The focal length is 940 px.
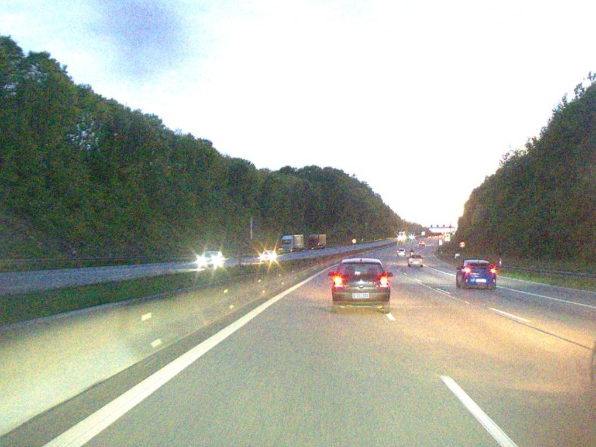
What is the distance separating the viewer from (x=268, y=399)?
32.8 ft

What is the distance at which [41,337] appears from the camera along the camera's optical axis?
9.56m

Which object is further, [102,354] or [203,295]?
[203,295]

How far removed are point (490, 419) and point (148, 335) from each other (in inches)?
281

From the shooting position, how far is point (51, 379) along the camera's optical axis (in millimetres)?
9548

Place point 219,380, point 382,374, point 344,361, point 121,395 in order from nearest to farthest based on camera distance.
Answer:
1. point 121,395
2. point 219,380
3. point 382,374
4. point 344,361

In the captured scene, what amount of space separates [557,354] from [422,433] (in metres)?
7.66

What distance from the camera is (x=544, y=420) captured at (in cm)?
886

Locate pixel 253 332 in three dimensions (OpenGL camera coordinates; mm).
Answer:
(-875, -2057, -18670)

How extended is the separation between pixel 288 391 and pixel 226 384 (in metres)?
0.94

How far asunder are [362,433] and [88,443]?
2.28 m

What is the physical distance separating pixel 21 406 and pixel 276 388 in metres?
3.30

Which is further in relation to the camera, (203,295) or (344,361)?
(203,295)

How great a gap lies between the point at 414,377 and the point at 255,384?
2206mm

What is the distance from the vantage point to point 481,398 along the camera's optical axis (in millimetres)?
10119

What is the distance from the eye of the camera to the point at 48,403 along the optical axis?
29.7 feet

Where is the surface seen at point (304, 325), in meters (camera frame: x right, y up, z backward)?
(0.14, -2.13, -20.73)

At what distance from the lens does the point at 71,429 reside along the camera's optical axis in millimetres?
8215

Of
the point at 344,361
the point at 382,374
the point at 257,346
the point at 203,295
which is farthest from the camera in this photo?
the point at 203,295

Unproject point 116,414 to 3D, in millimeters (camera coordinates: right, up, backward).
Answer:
(-1716, -1726, -8982)

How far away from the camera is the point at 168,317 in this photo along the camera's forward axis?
16.8 meters

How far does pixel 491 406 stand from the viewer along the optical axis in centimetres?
964

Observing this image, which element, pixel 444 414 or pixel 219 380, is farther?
pixel 219 380
